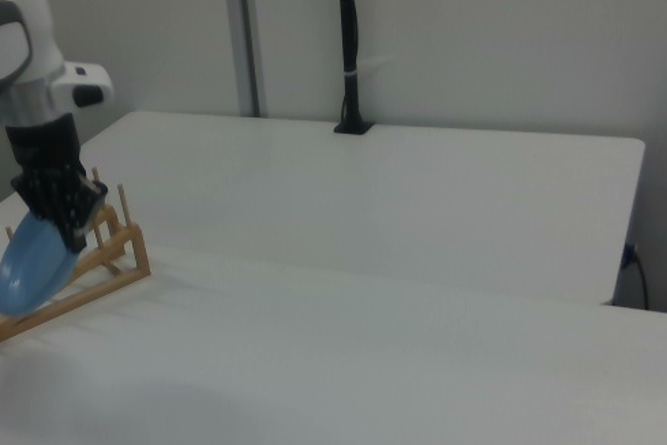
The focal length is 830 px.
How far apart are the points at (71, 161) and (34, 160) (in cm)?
4.1
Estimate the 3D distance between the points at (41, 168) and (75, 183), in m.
0.043
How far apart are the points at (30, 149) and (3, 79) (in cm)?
12.5
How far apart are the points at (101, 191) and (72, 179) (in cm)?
3.5
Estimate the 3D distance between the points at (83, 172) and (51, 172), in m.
0.038
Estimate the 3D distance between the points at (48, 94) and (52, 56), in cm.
3.9
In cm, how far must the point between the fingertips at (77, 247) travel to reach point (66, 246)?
1.5
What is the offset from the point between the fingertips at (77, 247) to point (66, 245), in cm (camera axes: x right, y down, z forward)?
-1.1, -0.3, -1.1
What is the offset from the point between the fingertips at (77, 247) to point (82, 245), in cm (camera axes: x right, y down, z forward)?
1.0, -0.2, -1.7
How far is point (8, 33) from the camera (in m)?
0.783
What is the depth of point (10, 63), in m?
0.792
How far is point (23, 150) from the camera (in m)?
0.910
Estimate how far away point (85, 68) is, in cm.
91.4
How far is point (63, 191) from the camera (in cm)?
95.5
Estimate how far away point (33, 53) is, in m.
0.844
